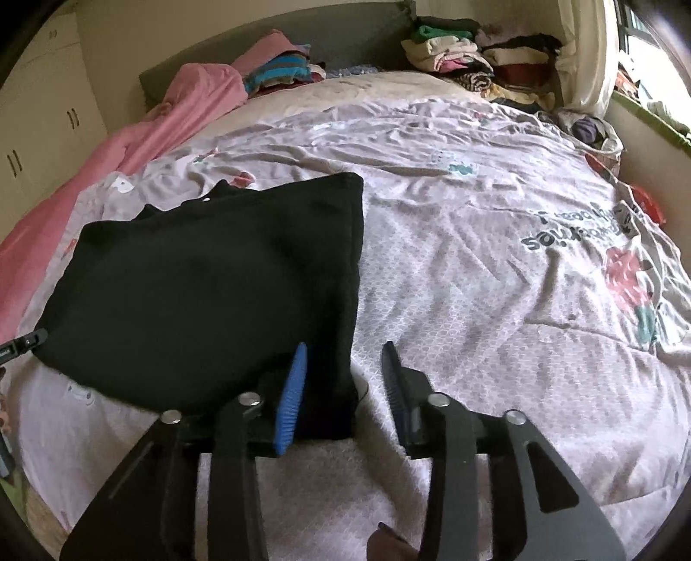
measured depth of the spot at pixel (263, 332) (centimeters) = 14.3
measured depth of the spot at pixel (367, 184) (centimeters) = 26.5
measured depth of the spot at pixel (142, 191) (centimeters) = 40.1
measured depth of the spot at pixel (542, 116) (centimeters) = 91.4
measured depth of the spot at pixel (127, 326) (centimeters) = 14.1
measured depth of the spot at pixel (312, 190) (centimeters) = 22.2
